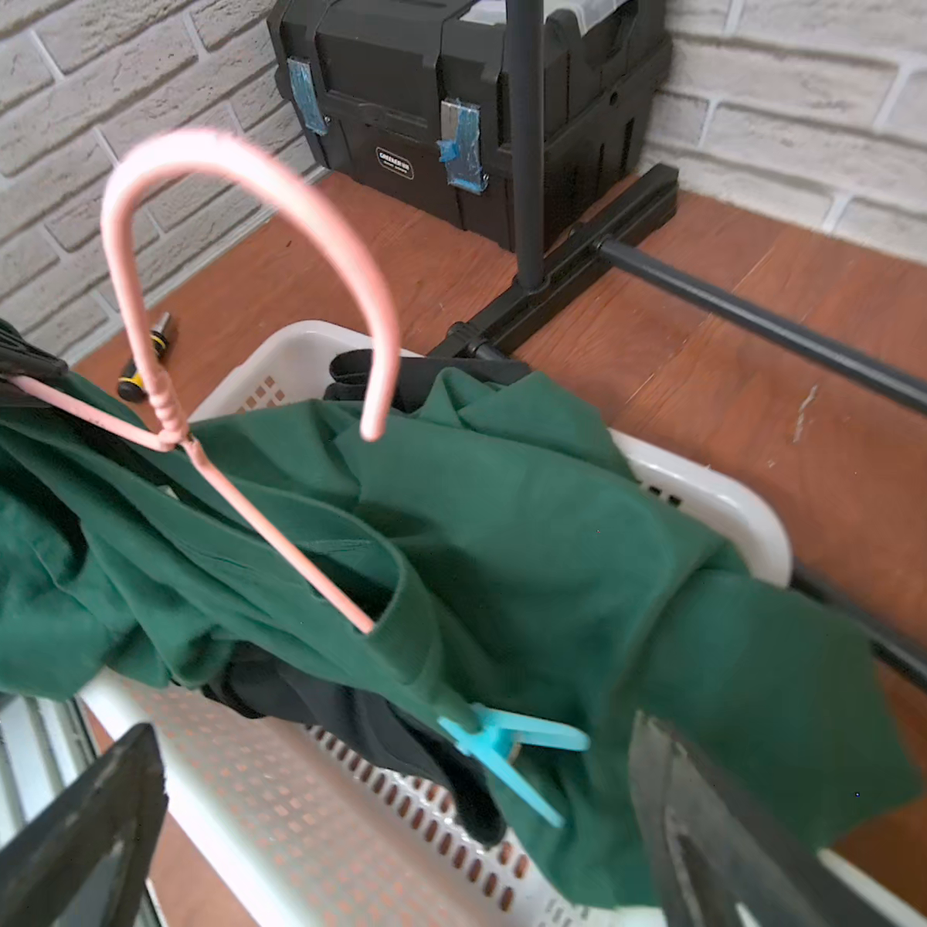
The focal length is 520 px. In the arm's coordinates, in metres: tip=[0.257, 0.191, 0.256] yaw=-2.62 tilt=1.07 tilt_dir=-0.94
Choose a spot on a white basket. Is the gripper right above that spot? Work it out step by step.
White basket: pixel (331, 841)
Spot straight below the gripper: (488, 806)
Gap right in the image ~ -0.082 m
Gap up in the image ~ -0.014 m
Image right, in the arm's axes = (cos(yaw), sin(yaw)) = (cos(-2.62), sin(-2.62)) = (-0.867, -0.498)
Image up, in the arm's axes = (-sin(yaw), cos(yaw)) = (0.498, -0.867)
Move = gap right * image right + gap up * image up = -0.082 * (-0.867, -0.498) + (-0.014) * (0.498, -0.867) = (0.064, 0.053) m
New position = tip + move = (0.257, 0.191) + (0.064, 0.053) = (0.321, 0.244) m
Distance to move = sqrt(0.064**2 + 0.053**2) = 0.083 m
Lined up (within 0.02 m)? 0.083 >= 0.02, so no
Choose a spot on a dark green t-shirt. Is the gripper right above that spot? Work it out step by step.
Dark green t-shirt: pixel (558, 600)
Spot straight below the gripper: (488, 806)
Gap right in the image ~ 0.043 m
Gap up in the image ~ 0.071 m
Image right, in the arm's axes = (cos(yaw), sin(yaw)) = (cos(-2.62), sin(-2.62)) = (-0.867, -0.498)
Image up, in the arm's axes = (-sin(yaw), cos(yaw)) = (0.498, -0.867)
Move = gap right * image right + gap up * image up = 0.043 * (-0.867, -0.498) + 0.071 * (0.498, -0.867) = (-0.002, -0.083) m
New position = tip + move = (0.257, 0.191) + (-0.002, -0.083) = (0.255, 0.108) m
Distance to move = sqrt((-0.002)**2 + (-0.083)**2) = 0.083 m
Lined up (within 0.02 m)? 0.083 >= 0.02, so no
